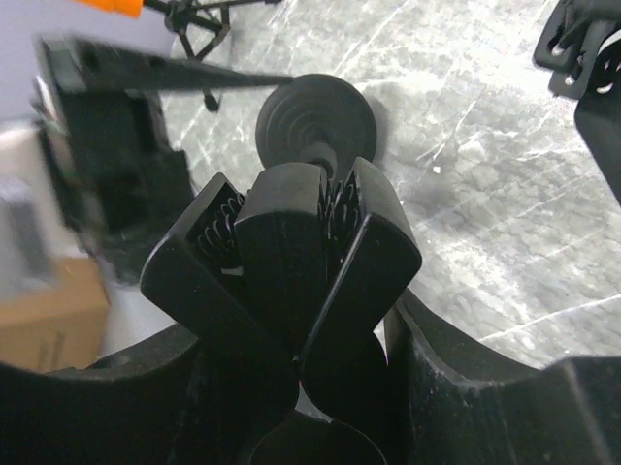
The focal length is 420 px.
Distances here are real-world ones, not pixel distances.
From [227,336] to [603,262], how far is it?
266 millimetres

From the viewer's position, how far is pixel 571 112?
10.71 inches

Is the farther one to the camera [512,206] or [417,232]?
[417,232]

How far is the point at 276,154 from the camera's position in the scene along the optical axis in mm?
421

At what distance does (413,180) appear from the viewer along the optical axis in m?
0.364

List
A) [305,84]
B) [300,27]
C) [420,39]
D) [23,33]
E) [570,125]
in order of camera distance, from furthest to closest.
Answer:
1. [23,33]
2. [300,27]
3. [305,84]
4. [420,39]
5. [570,125]

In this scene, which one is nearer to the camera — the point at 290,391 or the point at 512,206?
the point at 290,391

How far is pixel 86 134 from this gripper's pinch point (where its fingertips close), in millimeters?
136

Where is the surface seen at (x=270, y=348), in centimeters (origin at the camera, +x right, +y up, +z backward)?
(-0.9, -2.7, -9.9)

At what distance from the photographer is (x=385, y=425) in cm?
10.9

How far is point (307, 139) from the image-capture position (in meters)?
0.418

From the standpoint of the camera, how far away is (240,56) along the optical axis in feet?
1.805

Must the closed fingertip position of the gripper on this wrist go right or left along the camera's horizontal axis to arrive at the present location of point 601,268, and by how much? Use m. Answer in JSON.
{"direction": "right", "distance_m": 0.185}

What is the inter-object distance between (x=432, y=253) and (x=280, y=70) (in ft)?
0.936

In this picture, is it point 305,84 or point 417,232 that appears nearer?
point 417,232

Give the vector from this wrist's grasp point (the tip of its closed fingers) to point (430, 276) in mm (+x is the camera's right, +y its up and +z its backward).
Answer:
(97, -20, -203)

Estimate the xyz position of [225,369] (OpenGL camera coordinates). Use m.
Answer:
(-0.019, -0.030, -0.095)

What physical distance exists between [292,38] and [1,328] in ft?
2.199

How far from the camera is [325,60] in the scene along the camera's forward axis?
1.440ft

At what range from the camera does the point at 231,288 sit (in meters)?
0.094

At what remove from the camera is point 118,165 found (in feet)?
0.714

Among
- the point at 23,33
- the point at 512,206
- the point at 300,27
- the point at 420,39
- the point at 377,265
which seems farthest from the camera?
the point at 23,33

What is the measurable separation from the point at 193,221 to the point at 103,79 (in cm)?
13.3

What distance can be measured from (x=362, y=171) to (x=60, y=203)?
183 mm

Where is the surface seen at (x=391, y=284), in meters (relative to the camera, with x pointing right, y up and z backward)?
(0.018, -0.012, -0.094)

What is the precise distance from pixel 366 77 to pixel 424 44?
6.5cm

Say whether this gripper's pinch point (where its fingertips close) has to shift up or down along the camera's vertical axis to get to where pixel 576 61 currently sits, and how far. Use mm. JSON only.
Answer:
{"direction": "up", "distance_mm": 61}
